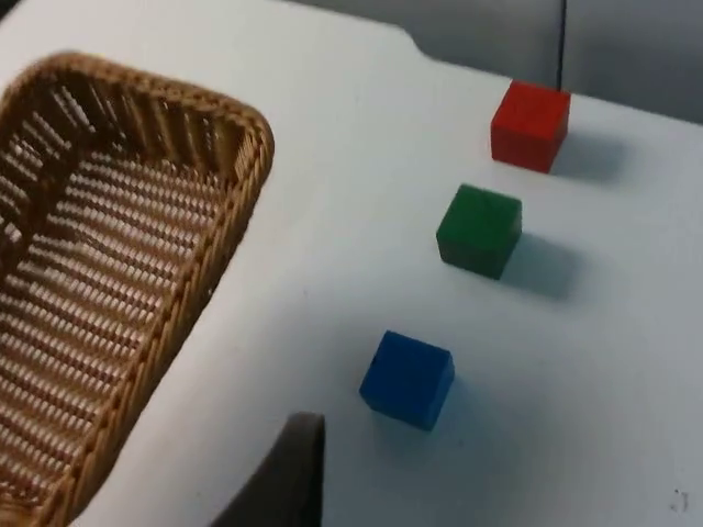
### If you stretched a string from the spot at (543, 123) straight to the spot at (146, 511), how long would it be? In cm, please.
About 43.2 centimeters.

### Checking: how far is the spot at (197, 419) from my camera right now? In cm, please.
That's 53.5 centimeters.

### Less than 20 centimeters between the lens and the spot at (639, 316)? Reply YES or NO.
NO

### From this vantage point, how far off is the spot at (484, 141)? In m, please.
Around 0.604 meters.

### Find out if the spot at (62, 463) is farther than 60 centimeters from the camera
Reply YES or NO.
NO

